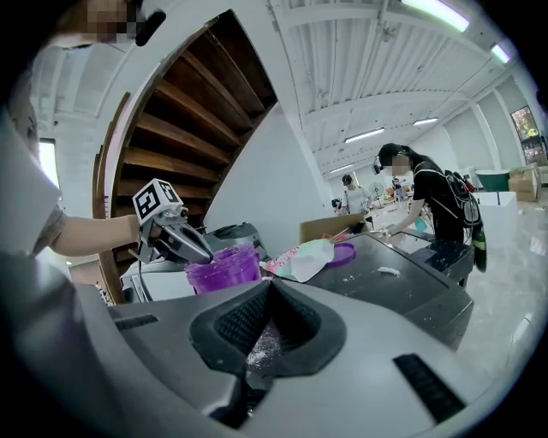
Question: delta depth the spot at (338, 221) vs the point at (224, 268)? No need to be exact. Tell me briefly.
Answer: It's 0.8 m farther away.

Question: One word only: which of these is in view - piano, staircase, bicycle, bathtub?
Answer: Staircase

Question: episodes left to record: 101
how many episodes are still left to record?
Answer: 101 episodes

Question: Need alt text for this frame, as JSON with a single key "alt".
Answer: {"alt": "Fisheye view of a workshop with a wooden staircase, a purple container on a dark table, and people working in the background"}

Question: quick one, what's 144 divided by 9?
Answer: 16

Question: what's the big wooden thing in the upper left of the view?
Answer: a staircase

